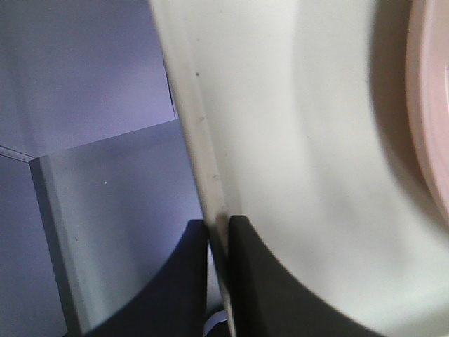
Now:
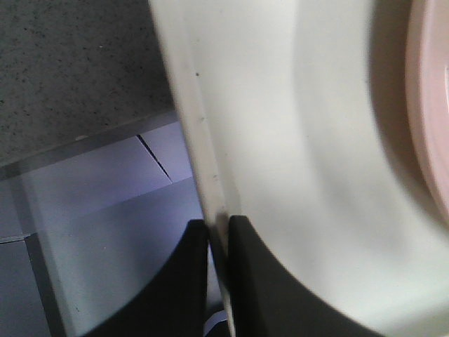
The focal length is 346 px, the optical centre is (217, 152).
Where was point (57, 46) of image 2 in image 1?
out of view
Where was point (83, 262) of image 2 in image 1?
[83, 195]
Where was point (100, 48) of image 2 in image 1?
out of view
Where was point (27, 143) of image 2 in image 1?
out of view
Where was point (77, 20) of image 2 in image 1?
out of view
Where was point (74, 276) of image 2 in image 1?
[74, 207]
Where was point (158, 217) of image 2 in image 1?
[156, 157]
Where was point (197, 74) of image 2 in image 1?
moved
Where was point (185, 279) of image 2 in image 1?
on the gripper
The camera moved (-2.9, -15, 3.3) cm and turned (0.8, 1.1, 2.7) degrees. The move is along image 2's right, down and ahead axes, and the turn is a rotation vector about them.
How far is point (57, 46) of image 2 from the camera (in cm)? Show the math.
In image 1: out of view, so can't triangulate
Estimated depth ≈ 26.3 cm
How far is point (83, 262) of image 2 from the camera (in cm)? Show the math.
In image 1: (83, 195)
Lens distortion: small
Without the rotation = (83, 195) rotated by (-0.8, -1.1, -2.7) degrees = (77, 207)
Parallax in y = 207 − 262 = -55 px
Pixels from centre = 207 − 152 = 55 px
Depth = (focal length × move down − pixels from centre × move ahead) / parallax = (346 × (-15) − 55 × 3.3) / (-55) = (-5190 − 181.5) / (-55) = -5371.5 / (-55) = 97.7 cm
